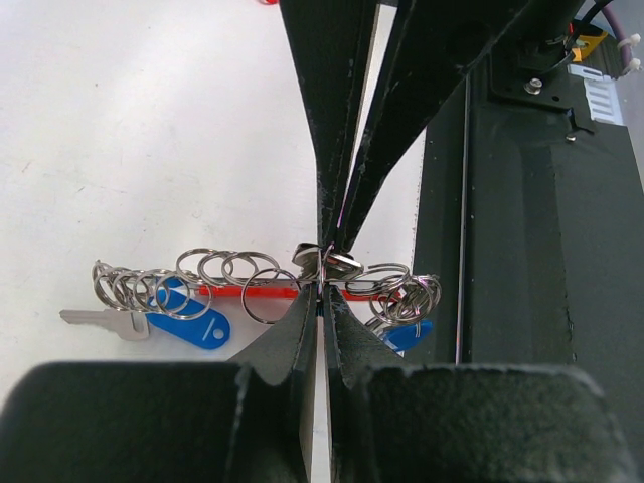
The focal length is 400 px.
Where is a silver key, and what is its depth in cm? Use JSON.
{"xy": [117, 321], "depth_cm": 22.1}
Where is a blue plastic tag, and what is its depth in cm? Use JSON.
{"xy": [208, 331], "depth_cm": 21.6}
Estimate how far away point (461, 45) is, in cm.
7.6
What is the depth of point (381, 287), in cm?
14.2
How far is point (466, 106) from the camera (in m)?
0.335
